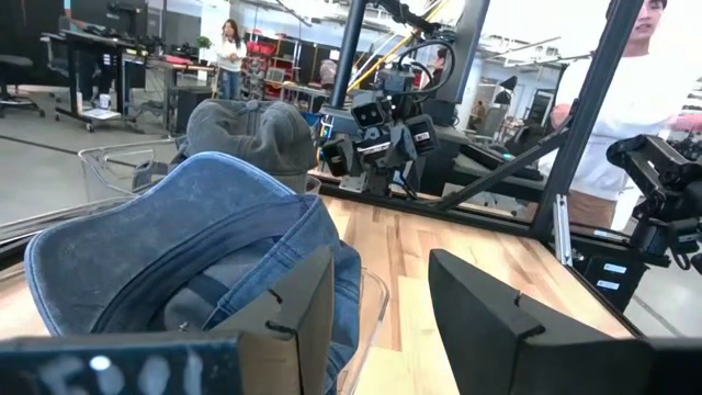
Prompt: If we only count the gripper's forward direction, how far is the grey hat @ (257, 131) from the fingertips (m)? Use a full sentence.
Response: The approach depth from the fingertips to the grey hat @ (257, 131) is about 0.379m.

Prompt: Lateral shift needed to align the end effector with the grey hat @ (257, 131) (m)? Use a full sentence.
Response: The sideways correction needed to align the end effector with the grey hat @ (257, 131) is 0.140m left.

